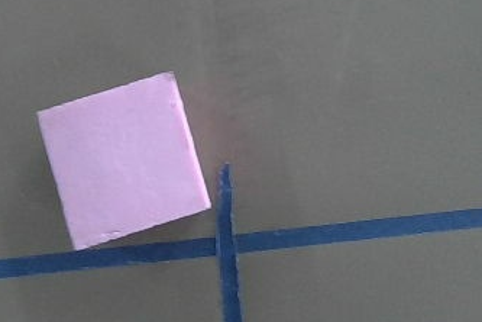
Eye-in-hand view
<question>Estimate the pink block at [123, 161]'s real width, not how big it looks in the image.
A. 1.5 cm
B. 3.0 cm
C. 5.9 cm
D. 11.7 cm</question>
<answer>C</answer>
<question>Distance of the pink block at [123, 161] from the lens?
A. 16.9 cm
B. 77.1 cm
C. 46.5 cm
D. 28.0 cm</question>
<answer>D</answer>
